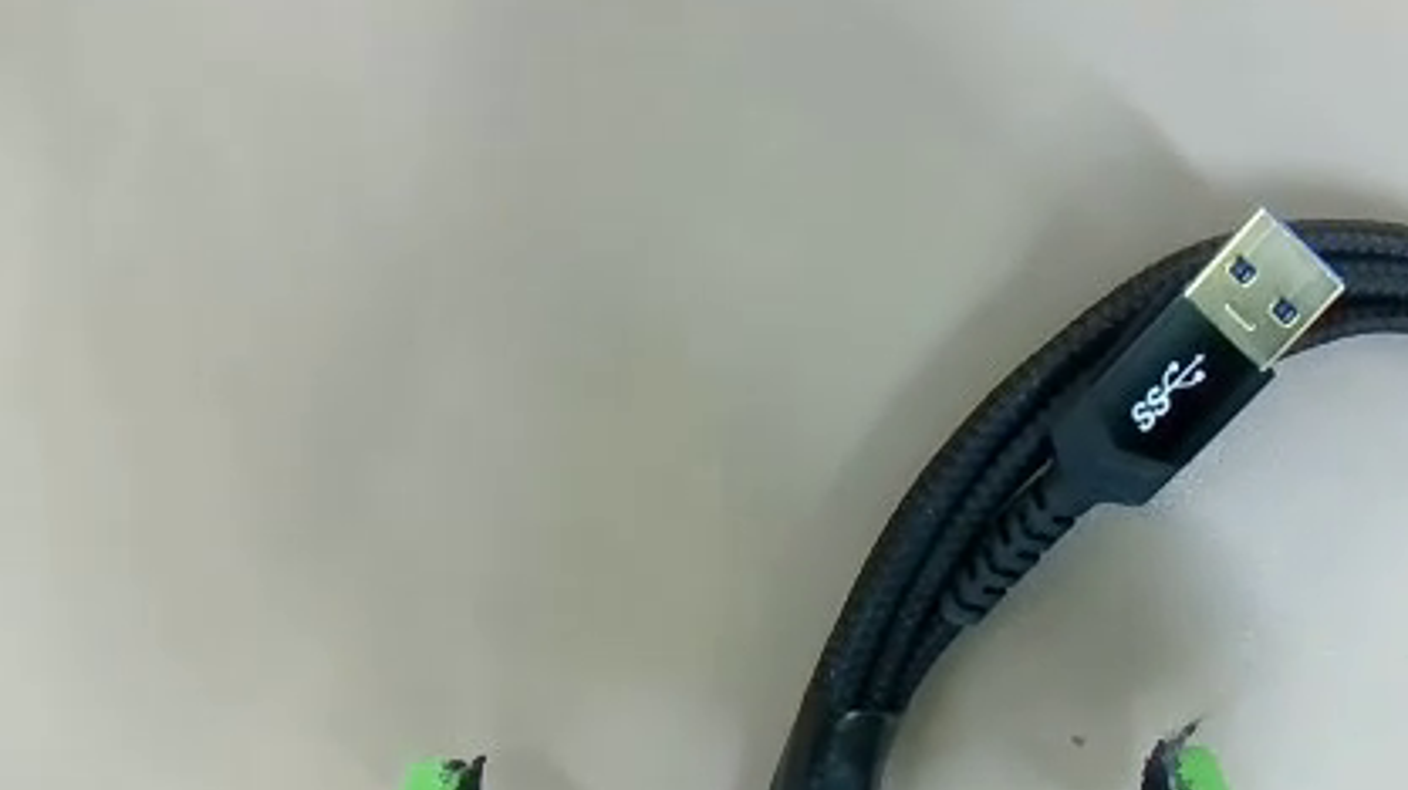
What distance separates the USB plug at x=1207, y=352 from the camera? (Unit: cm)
11.9 cm, roughly.
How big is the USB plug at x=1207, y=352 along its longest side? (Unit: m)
Roughly 0.036 m at its longest.
